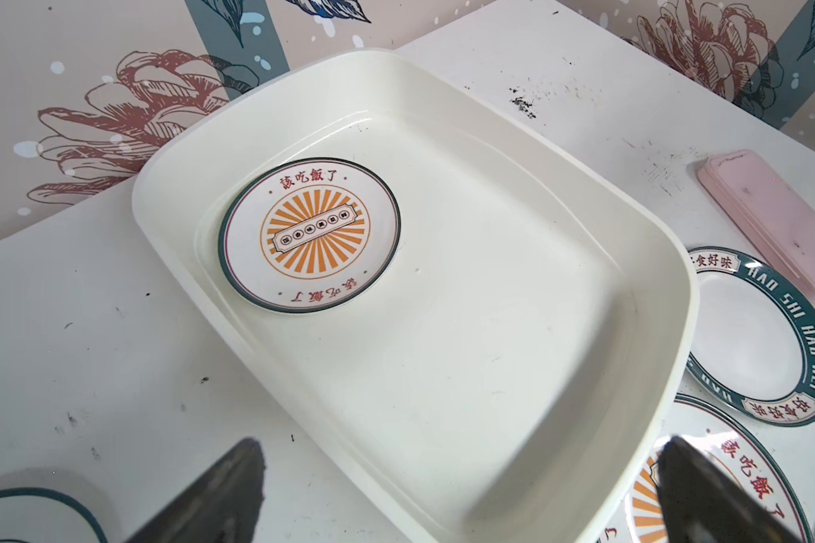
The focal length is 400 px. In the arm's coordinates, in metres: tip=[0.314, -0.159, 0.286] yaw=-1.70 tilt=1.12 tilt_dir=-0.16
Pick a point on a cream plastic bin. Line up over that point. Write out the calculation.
Cream plastic bin: pixel (480, 387)
Spot straight below the gripper: (431, 524)
Gap right in the picture: about 0.042 m
Gap up in the picture: about 0.097 m
Picture right, in the arm's axes = (cos(yaw), sin(yaw)) = (cos(-1.70), sin(-1.70)) = (-0.129, -0.992)
Picture up, in the arm's axes = (-sin(yaw), cos(yaw)) = (0.992, -0.129)
Move = gap right * picture right + gap up * picture up = 0.042 * (-0.129, -0.992) + 0.097 * (0.992, -0.129) = (0.091, -0.054) m
Target = tip + move = (0.314, -0.159) + (0.091, -0.054) = (0.405, -0.213) m
Length of the move = sqrt(0.091^2 + (-0.054)^2) = 0.106 m
Lined up before moving (within 0.02 m)? 0.106 >= 0.02, so no
